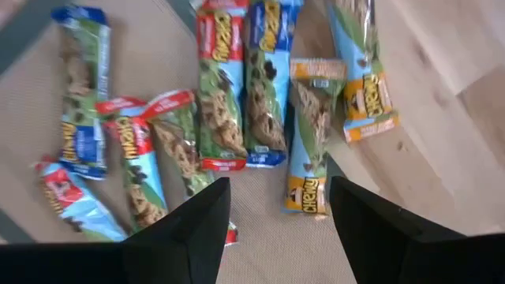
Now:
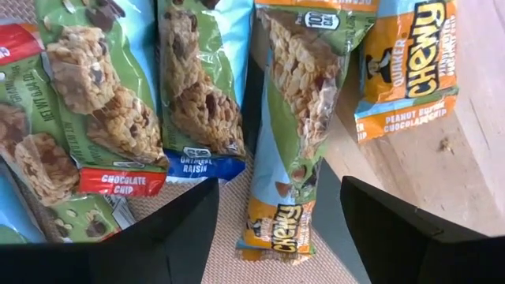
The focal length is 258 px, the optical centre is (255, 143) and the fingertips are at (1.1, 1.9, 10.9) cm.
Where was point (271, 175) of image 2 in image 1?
[300, 160]
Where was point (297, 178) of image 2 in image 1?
[315, 160]
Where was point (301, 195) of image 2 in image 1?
[317, 171]
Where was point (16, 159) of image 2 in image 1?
[175, 152]
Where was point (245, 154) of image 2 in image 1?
[285, 150]
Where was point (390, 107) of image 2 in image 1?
[361, 123]
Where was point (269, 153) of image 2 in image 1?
[299, 148]
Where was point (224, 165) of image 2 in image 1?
[274, 157]
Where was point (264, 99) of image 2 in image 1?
[295, 120]
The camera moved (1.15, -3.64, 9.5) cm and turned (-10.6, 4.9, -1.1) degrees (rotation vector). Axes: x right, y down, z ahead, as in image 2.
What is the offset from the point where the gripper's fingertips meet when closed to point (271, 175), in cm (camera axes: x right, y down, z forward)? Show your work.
Match in image 1: (300, 160)
Lens distortion: small
Without the rotation = (300, 160) rotated by (10.6, -4.9, 1.1) degrees = (278, 113)
Parallax in y = 113 − 175 = -62 px
Pixels from centre = 113 − 143 = -30 px
Depth = (focal length × move down − pixels from centre × move ahead) ÷ parallax = (258 × (-3.64) − (-30) × 9.5) ÷ (-62) = (-939.12 − (-285)) ÷ (-62) = -654.12 ÷ (-62) = 10.6 cm
Right of the camera = (x − centre x) × depth ÷ focal length = (271 − 255) × 10.6 ÷ 258 = 0.7 cm
Down from the camera = (y − centre y) × depth ÷ focal length = (175 − 143) × 10.6 ÷ 258 = 1.3 cm
From the fingertips = (right, down, depth) − fingertips = (0.7, 1.3, 10.6) − (1.1, 1.9, 10.9) = (-0.4, -0.6, -0.3) cm
Between the fingers? yes
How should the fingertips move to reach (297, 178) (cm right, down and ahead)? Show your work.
Match in image 1: (315, 160)
Lens distortion: small
Without the rotation = (315, 160) rotated by (10.6, -4.9, 1.1) degrees = (292, 113)
Parallax in y = 113 − 178 = -65 px
Pixels from centre = 113 − 143 = -30 px
Depth = (focal length × move down − pixels from centre × move ahead) ÷ parallax = (258 × (-3.64) − (-30) × 9.5) ÷ (-65) = (-939.12 − (-285)) ÷ (-65) = -654.12 ÷ (-65) = 10.1 cm
Right of the camera = (x − centre x) × depth ÷ focal length = (297 − 255) × 10.1 ÷ 258 = 1.6 cm
Down from the camera = (y − centre y) × depth ÷ focal length = (178 − 143) × 10.1 ÷ 258 = 1.4 cm
From the fingertips = (right, down, depth) − fingertips = (1.6, 1.4, 10.1) − (1.1, 1.9, 10.9) = (0.5, -0.5, -0.8) cm
Between the fingers? yes
